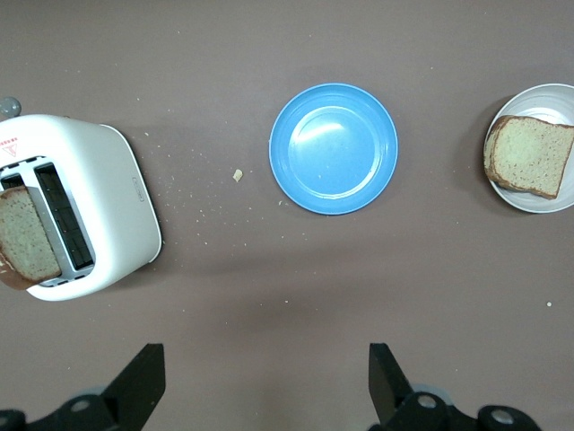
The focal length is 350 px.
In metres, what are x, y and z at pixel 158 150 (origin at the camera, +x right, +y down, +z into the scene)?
(-0.209, -0.110, 0.552)

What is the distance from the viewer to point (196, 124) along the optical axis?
547 millimetres

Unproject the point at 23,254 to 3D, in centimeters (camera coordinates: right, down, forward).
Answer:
(-28.5, 3.8, 36.9)

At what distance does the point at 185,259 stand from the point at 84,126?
0.809ft

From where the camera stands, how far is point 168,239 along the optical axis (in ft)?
1.877

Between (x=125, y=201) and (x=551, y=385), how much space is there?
0.772 metres

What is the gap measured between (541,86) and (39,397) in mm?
976

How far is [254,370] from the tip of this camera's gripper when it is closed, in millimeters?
488

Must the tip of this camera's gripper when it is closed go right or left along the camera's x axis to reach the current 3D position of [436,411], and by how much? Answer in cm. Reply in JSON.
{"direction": "right", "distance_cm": 5.2}

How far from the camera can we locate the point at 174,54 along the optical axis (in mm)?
532

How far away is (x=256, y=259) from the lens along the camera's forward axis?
0.578 meters

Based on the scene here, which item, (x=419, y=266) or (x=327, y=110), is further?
(x=419, y=266)

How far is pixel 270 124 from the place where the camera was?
0.548 metres

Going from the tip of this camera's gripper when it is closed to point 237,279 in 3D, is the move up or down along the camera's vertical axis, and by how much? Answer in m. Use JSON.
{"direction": "down", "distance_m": 0.038}

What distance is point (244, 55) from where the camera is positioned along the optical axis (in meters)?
0.533

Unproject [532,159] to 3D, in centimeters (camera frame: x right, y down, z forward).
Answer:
(37.0, -9.2, 52.6)

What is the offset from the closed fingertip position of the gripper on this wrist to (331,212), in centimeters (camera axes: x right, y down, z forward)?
(7.6, -7.3, 38.6)

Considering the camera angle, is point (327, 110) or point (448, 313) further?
point (448, 313)

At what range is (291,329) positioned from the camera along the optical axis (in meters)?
0.595

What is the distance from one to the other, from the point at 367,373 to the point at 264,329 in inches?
7.80

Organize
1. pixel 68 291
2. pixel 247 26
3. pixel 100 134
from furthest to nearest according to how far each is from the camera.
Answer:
pixel 247 26 > pixel 100 134 > pixel 68 291

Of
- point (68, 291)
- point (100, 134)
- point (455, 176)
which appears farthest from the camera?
point (455, 176)

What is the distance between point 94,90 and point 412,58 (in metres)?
0.497

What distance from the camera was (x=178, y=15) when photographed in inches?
20.64

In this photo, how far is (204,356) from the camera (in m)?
0.602

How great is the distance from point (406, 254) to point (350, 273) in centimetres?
9.9

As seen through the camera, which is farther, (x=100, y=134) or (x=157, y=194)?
(x=157, y=194)
